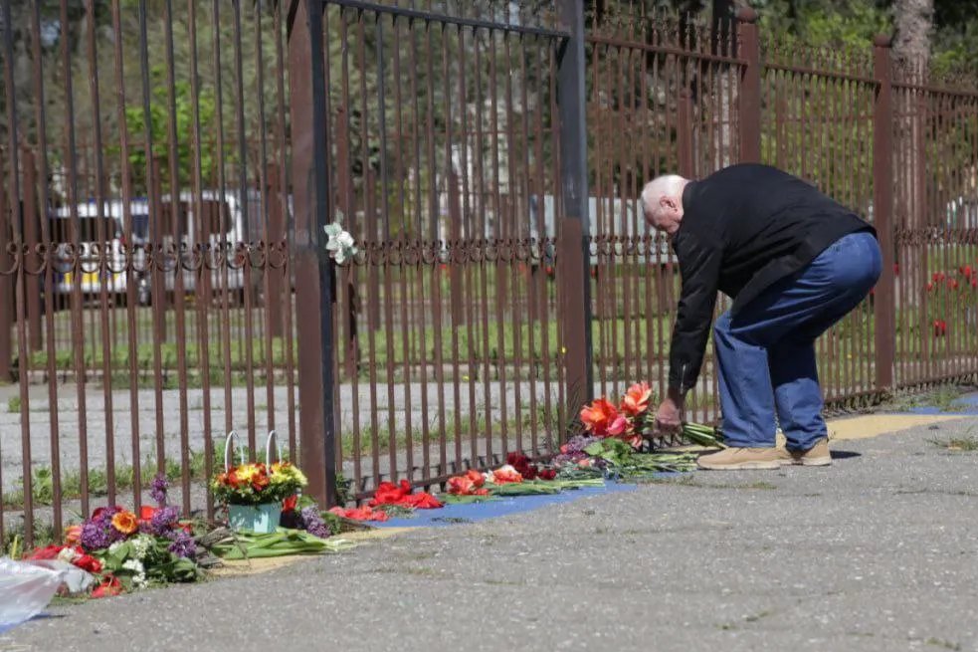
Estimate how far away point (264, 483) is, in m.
15.810
